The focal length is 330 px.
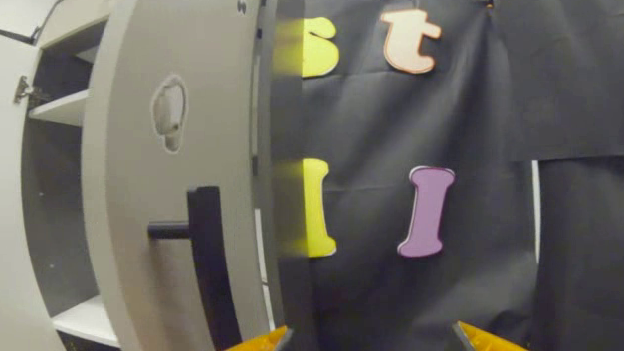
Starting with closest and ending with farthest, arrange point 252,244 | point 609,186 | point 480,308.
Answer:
point 252,244
point 609,186
point 480,308

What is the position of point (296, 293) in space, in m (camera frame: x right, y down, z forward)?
(-0.030, 0.210, 0.473)

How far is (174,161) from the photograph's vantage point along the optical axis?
17.9cm

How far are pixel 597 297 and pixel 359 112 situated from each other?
845 mm

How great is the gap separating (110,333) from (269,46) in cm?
57.2

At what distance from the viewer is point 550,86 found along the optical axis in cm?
62.6

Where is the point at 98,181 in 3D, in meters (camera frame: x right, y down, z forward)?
(-0.091, 0.000, 0.112)

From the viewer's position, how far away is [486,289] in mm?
846

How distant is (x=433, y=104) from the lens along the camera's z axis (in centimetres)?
89.1

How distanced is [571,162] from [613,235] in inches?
9.03

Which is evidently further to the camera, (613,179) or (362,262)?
(362,262)

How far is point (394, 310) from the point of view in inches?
34.96

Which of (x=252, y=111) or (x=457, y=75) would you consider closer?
(x=252, y=111)

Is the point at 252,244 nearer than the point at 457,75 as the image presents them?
Yes

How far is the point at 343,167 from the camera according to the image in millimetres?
911

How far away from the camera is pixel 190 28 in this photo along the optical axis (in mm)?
185

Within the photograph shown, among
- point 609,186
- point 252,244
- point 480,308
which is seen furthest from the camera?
point 480,308

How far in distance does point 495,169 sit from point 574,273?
43.7 cm

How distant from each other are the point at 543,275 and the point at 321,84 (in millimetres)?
921

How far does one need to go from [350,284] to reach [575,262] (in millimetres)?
639

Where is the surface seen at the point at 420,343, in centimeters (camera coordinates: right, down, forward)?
(34.3, 63.2, 87.6)

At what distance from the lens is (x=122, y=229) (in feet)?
0.397

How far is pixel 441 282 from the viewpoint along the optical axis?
2.876 feet
